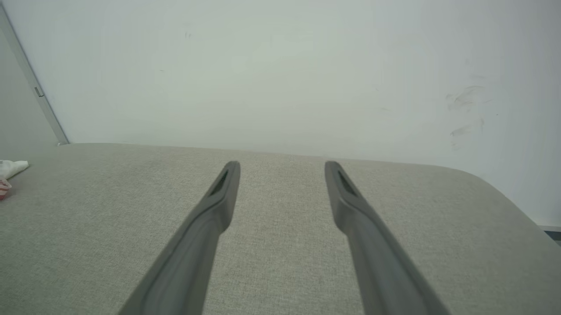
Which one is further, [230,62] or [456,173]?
[230,62]

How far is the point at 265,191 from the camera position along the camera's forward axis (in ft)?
1.162

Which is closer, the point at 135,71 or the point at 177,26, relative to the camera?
the point at 177,26

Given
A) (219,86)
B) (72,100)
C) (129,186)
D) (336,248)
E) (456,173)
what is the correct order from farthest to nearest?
(72,100) > (219,86) > (456,173) > (129,186) > (336,248)

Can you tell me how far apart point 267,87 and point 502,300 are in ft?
1.939

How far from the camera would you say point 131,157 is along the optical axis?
1.565ft

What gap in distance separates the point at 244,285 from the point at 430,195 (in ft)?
1.079

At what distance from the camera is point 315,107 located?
606 mm

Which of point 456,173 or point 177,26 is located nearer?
point 456,173

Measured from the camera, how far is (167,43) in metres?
0.596

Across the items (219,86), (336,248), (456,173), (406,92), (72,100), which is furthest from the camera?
(72,100)

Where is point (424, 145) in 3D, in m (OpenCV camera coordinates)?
(0.413, -0.027, 0.601)

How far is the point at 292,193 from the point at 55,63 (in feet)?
3.082

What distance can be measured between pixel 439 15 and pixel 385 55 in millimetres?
133

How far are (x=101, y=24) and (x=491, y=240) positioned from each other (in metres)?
1.008

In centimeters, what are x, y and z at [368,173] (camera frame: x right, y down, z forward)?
(17.4, 3.8, 41.4)

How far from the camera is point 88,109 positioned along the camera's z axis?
2.483 feet

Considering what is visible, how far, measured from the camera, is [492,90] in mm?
507

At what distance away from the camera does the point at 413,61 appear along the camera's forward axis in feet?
1.678

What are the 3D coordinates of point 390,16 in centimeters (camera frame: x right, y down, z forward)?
(25.5, -31.7, 47.9)

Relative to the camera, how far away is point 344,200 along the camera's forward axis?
0.080 m

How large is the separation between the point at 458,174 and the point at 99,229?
64.5cm

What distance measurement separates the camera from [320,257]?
0.820 ft
